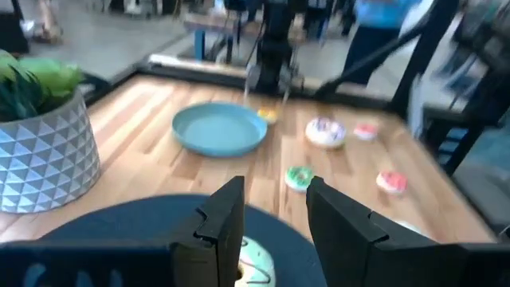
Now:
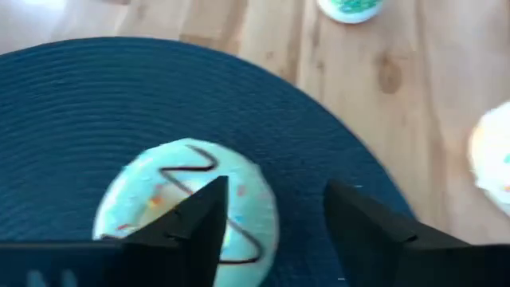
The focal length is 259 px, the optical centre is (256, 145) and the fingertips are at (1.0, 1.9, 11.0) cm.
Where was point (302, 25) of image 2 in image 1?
[279, 191]
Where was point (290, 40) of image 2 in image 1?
[274, 197]
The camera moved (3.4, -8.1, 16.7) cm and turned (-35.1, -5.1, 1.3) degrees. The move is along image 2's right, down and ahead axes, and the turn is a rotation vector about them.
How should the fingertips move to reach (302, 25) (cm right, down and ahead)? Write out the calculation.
In image 1: (279, 191)
Lens distortion: small
Corrected for the turn = (279, 191) rotated by (35.1, 5.1, -1.3) degrees = (306, 23)
Shift in x = 306 - 302 = 4 px, too small to triangulate
Depth ≈ 19.9 cm
Right of the camera ≈ 3.5 cm
Down from the camera ≈ -9.4 cm
Offset = (right, down, depth) - fingertips = (3.5, -9.4, 19.9) - (1.0, 1.9, 11.0) = (2.5, -11.3, 8.9) cm
Between the fingers? no
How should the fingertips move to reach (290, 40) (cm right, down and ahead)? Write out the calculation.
In image 1: (274, 197)
Lens distortion: small, but the point shifts too little to triangulate reliably
Depth ≈ 19.3 cm
Right of the camera = (x - centre x) * depth / focal length = (290 - 256) * 19.3 / 259 = 2.5 cm
Down from the camera = (y - centre y) * depth / focal length = (40 - 145) * 19.3 / 259 = -7.8 cm
Offset = (right, down, depth) - fingertips = (2.5, -7.8, 19.3) - (1.0, 1.9, 11.0) = (1.5, -9.7, 8.3) cm
Between the fingers? no
